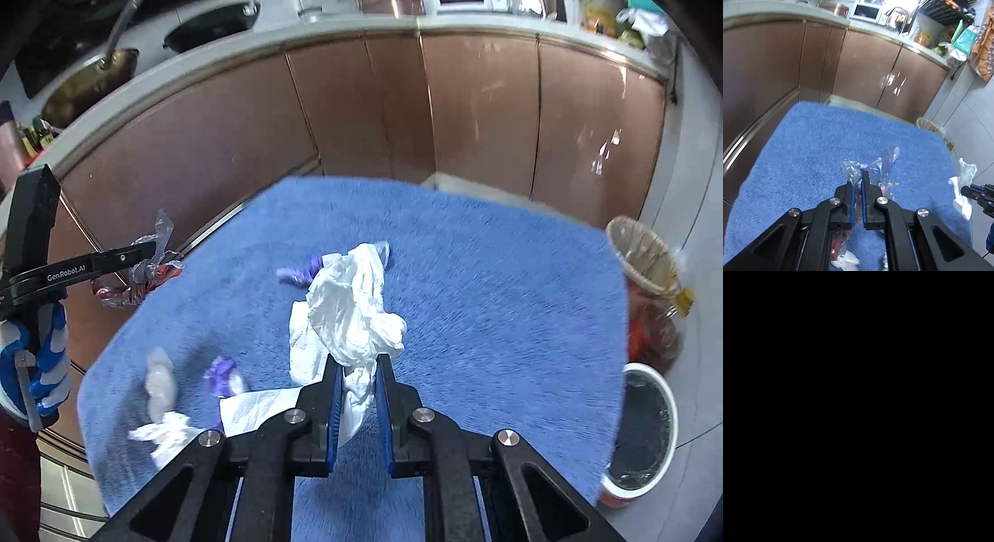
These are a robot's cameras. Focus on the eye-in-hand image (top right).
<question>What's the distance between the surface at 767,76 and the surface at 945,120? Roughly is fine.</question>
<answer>124 cm.</answer>
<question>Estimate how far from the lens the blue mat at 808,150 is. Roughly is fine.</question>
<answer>29 cm.</answer>
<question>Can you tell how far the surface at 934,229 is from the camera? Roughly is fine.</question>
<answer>5 cm.</answer>
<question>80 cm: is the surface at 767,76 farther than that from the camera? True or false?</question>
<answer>False.</answer>
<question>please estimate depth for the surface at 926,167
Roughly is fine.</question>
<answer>35 cm.</answer>
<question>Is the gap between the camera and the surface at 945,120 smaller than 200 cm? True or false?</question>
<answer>True.</answer>
